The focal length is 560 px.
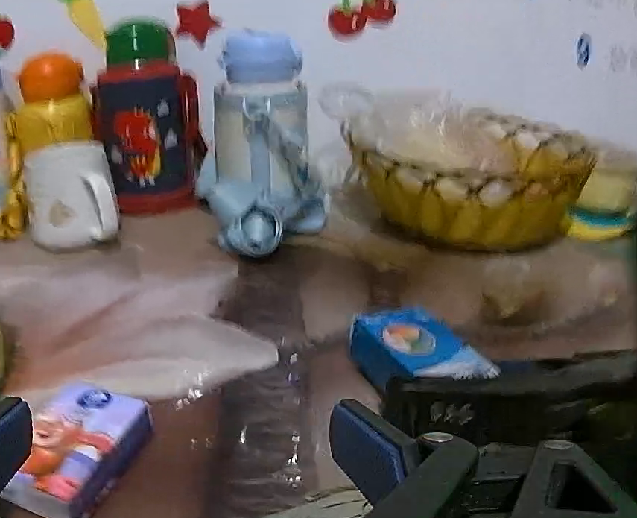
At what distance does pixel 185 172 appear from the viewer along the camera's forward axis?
0.56 metres

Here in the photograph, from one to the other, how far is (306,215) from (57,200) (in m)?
0.22

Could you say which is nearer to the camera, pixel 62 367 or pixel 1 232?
pixel 62 367

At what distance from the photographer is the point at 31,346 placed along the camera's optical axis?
31.8 centimetres

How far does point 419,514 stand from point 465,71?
0.62 meters

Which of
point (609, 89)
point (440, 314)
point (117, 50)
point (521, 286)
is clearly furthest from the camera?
point (609, 89)

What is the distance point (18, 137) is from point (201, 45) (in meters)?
0.23

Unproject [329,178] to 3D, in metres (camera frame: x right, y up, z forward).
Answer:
(0.014, 0.094, 0.647)

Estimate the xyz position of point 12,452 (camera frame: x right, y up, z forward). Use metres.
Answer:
(-0.066, -0.044, 0.103)

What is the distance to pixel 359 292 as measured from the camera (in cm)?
40.1

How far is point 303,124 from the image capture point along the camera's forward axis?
535mm

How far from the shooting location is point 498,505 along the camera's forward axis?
93 mm

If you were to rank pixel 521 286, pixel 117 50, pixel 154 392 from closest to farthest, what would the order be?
pixel 154 392, pixel 521 286, pixel 117 50

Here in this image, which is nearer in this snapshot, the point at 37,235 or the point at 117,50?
the point at 37,235

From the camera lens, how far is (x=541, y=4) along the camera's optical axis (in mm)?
592

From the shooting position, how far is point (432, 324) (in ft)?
1.04

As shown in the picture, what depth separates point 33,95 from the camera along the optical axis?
1.645 ft

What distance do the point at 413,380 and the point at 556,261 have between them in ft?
0.99

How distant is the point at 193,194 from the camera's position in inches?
22.51

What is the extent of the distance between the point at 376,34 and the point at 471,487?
581 mm

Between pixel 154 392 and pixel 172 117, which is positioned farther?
pixel 172 117

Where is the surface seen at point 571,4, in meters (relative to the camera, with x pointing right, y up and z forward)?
(0.339, 0.311, 0.593)

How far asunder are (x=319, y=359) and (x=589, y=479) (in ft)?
0.80
